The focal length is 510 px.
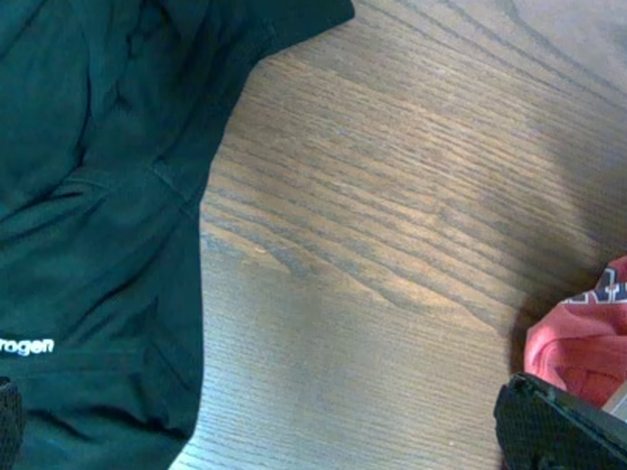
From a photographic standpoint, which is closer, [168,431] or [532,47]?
[168,431]

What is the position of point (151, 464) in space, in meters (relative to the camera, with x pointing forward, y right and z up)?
(0.313, -0.103, -0.146)

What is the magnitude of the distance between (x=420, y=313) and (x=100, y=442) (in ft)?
0.755

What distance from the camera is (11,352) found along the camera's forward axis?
279mm

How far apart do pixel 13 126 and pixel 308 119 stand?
190 mm

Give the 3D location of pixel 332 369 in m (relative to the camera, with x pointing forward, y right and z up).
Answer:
(0.352, 0.012, -0.092)

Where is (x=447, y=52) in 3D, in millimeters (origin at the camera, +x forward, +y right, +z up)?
(378, 97, 134)

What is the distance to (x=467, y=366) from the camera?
379mm

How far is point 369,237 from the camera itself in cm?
36.0

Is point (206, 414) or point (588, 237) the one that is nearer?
point (206, 414)

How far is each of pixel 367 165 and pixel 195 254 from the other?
0.443 feet

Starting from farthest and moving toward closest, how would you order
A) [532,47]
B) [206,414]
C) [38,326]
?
[532,47], [206,414], [38,326]

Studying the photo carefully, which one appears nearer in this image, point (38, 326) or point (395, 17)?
point (38, 326)

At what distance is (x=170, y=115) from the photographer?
303mm

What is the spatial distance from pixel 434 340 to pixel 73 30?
0.316 meters

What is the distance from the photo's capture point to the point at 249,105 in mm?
340

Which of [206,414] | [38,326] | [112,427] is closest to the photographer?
[38,326]

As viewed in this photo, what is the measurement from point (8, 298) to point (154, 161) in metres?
0.115

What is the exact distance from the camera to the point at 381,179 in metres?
0.363

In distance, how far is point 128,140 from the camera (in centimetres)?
29.4

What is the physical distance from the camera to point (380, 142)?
0.364m

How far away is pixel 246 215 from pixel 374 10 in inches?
6.87

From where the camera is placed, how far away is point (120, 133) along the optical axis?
295 mm
